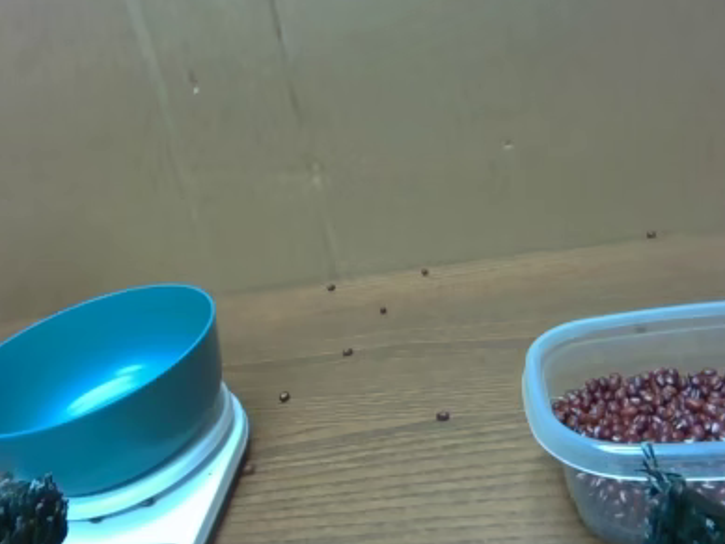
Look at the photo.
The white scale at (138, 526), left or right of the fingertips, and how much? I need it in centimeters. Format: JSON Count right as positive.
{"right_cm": -12.7}
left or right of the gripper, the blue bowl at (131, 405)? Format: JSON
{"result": "left"}
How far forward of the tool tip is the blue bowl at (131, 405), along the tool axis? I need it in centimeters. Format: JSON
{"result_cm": 19.2}
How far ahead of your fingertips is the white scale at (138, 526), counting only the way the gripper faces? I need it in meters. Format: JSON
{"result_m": 0.184}
